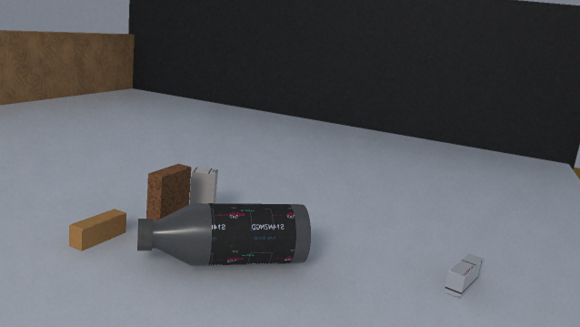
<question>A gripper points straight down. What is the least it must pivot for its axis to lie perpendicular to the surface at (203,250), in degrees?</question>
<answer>82</answer>
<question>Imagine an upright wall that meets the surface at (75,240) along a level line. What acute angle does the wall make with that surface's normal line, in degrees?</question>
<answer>90</answer>
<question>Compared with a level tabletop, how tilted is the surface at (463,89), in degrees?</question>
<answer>90</answer>
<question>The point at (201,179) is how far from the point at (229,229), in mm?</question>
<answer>141</answer>
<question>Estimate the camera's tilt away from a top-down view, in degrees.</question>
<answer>75</answer>
